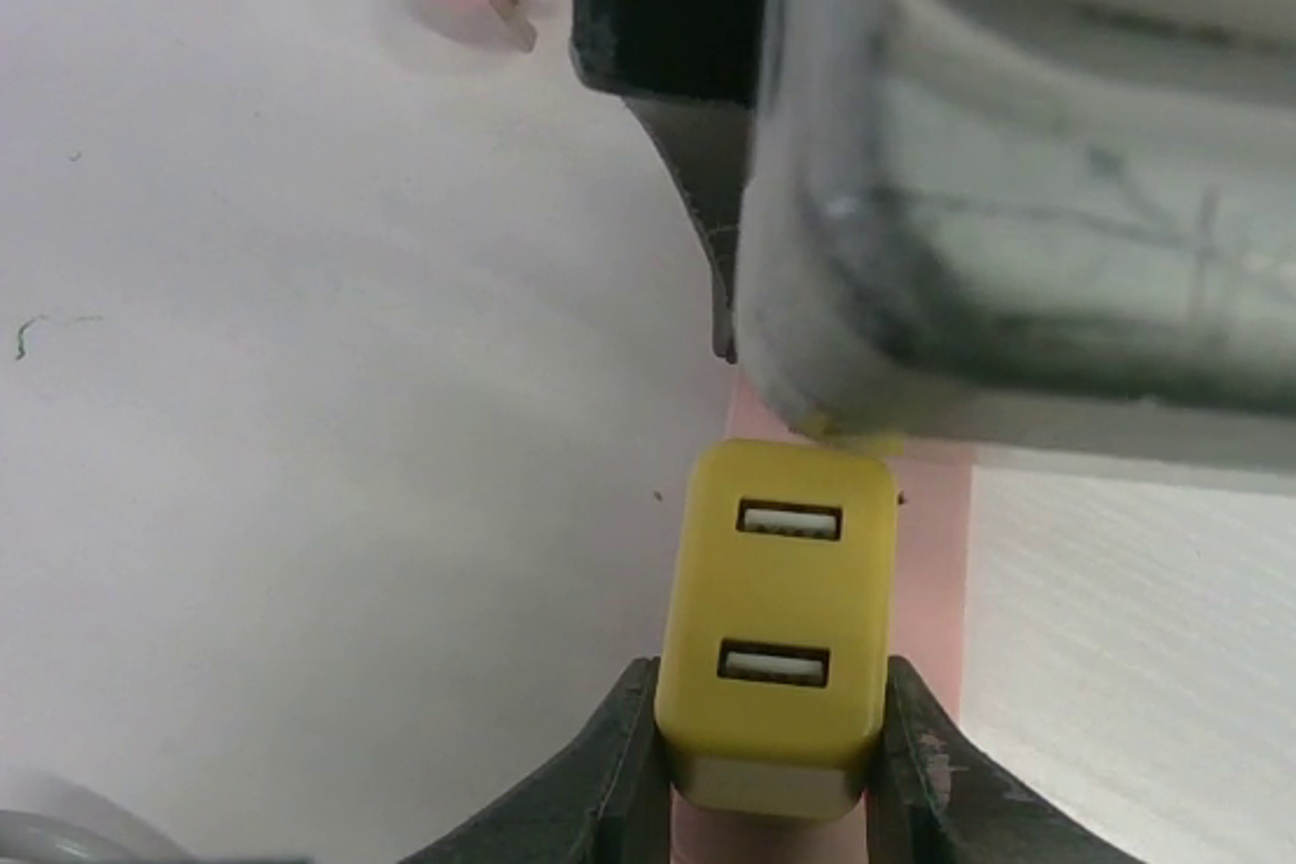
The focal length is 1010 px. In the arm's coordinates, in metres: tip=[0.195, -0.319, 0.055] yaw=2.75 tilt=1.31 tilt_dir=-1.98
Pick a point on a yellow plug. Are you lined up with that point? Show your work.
Yellow plug: at (776, 640)
Where the gripper would land if lowered vertically: (776, 677)
Error right in the image ~ -0.001 m
Error up in the image ~ -0.007 m (as if seen from straight overhead; perspective puts the point's pixel above the landing spot)
Image right, in the arm's axes = (cos(yaw), sin(yaw)) = (cos(2.75), sin(2.75)) = (-0.924, 0.382)
Image up, in the arm's axes = (-sin(yaw), cos(yaw)) = (-0.382, -0.924)
Move = error right * image right + error up * image up = -0.001 * (-0.924, 0.382) + (-0.007) * (-0.382, -0.924) = (0.004, 0.006) m
Target = tip + move = (0.195, -0.319) + (0.004, 0.006) = (0.199, -0.313) m
Length of the move = sqrt(0.004**2 + 0.006**2) = 0.007 m
Lined up (within 0.02 m)? 0.007 < 0.02, so yes
